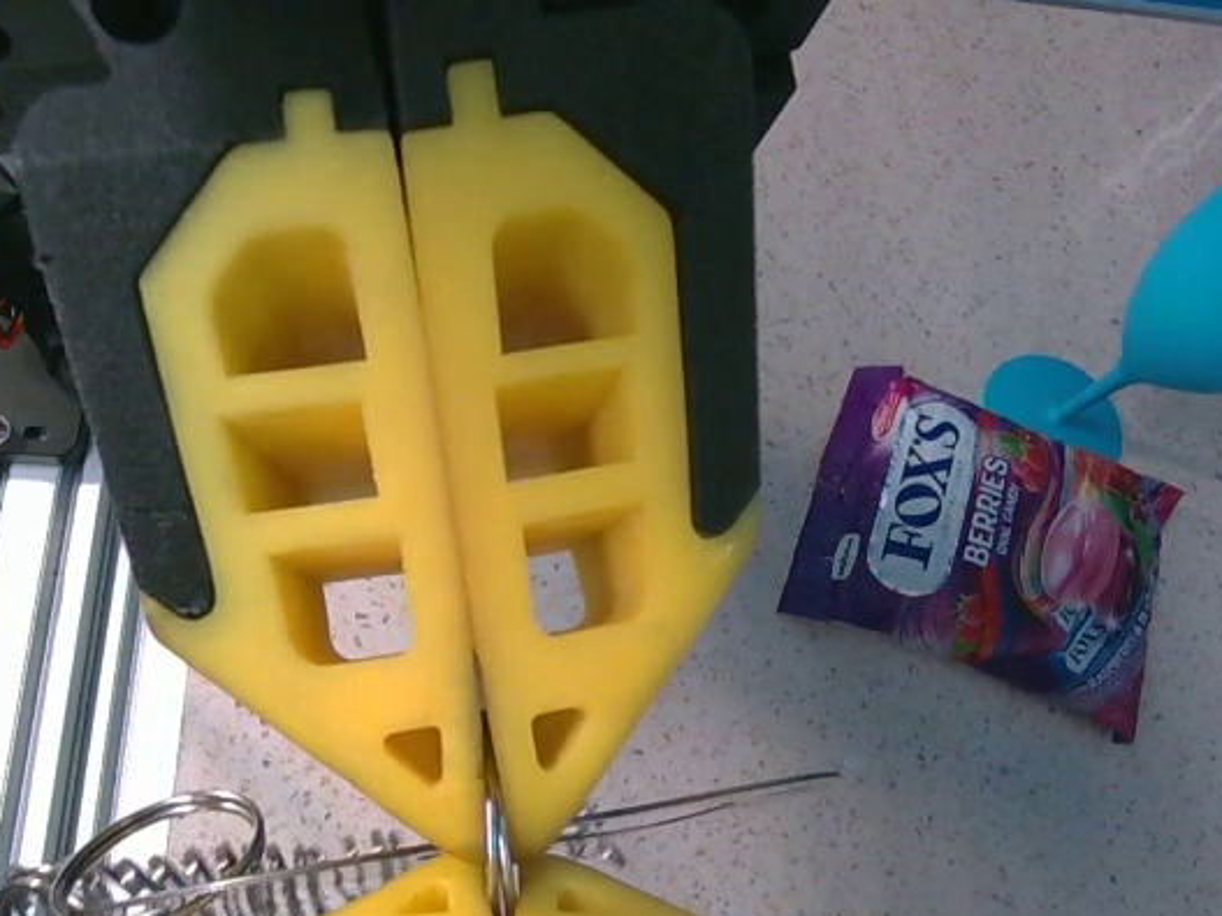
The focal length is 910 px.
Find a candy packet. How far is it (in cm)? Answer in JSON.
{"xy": [998, 546], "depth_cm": 39.5}
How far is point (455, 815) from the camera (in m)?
0.082
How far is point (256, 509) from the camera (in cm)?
7.4
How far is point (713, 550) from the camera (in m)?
0.078
